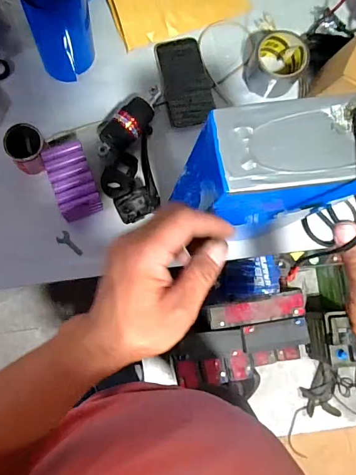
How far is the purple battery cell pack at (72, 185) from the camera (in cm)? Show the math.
Edge pixels: (58, 144), (85, 217)
Real size across the line of sight ≈ 12.8 cm
Size in pixels = √((85 − 58)² + (217 − 144)²) = 78 px
Focal length ≈ 370 px
Distance from the camera = focal length × real size / size in pixels = 370 × 12.8 / 78 = 60.7 cm
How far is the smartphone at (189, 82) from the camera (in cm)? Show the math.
Edge pixels: (176, 39), (196, 125)
Real size across the line of sight ≈ 16.0 cm
Size in pixels = √((196 − 176)² + (125 − 39)²) = 88 px
Distance from the camera = focal length × real size / size in pixels = 370 × 16.0 / 88 = 67.3 cm
